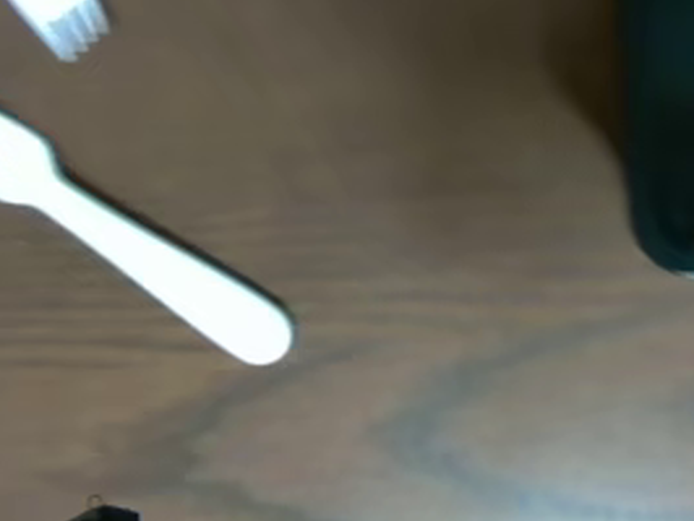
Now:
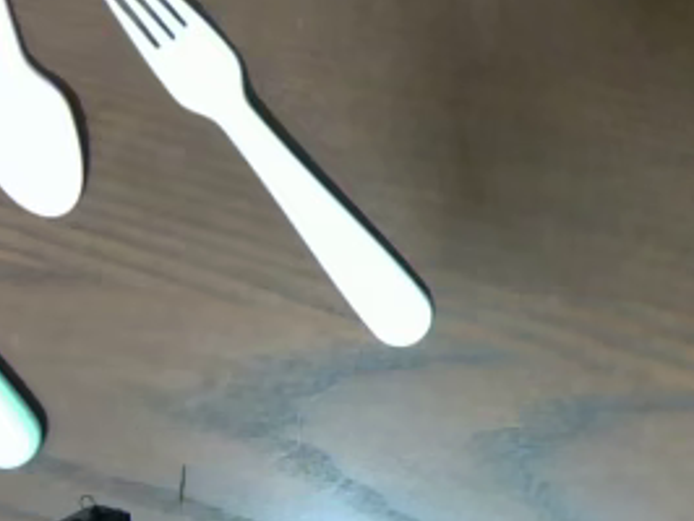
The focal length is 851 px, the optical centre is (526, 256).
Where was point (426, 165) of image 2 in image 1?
[247, 186]
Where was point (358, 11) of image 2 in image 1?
[144, 62]
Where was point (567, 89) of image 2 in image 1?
[359, 74]
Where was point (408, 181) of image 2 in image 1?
[234, 206]
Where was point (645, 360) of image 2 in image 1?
[509, 307]
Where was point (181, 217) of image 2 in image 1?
[36, 305]
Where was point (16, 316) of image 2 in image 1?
out of view
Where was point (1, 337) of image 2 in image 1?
out of view
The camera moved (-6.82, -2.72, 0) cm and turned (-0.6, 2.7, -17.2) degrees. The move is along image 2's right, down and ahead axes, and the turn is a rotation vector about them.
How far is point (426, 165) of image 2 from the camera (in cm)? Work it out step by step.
In image 1: (247, 186)
Lens distortion: small
With the camera's turn undone = (247, 186) rotated by (0.6, -2.7, 17.2) degrees = (237, 89)
Disparity in x = 237 - 426 = -189 px
Pixels from centre = 237 - 526 = -289 px
Depth = (focal length · move right - pixels from centre · move ahead) / disparity = (851 · (-6.82) - (-289) · 0) / (-189) = (-5803.82 - 0) / (-189) = -5803.82 / (-189) = 30.7 cm
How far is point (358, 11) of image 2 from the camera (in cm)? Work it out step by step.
In image 1: (144, 62)
Lens distortion: small
With the camera's turn undone = (144, 62) rotated by (0.6, -2.7, 17.2) degrees = (172, -64)
Disparity in x = 172 - 358 = -186 px
Pixels from centre = 172 - 526 = -354 px
Depth = (focal length · move right - pixels from centre · move ahead) / disparity = (851 · (-6.82) - (-354) · 0) / (-186) = (-5803.82 - 0) / (-186) = -5803.82 / (-186) = 31.2 cm
